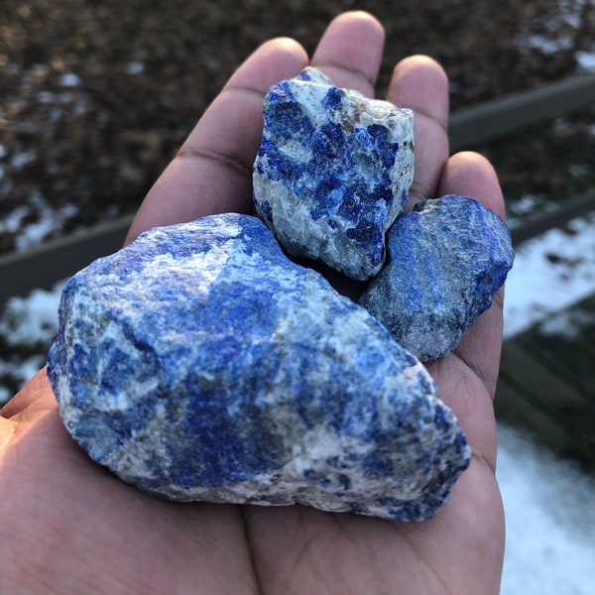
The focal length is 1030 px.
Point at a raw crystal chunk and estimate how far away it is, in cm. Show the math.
Pixel: (247, 381)
Endpoints: (62, 306), (464, 467)
Apparent size = √((464 - 62)² + (467 - 306)²) = 433 px
Physical size ≈ 8.5 cm
Distance = focal length × physical size / apparent size = 1030 × 8.5 / 433 = 20.2 cm
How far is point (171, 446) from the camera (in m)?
0.20
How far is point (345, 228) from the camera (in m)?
0.23
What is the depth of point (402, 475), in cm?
20.1
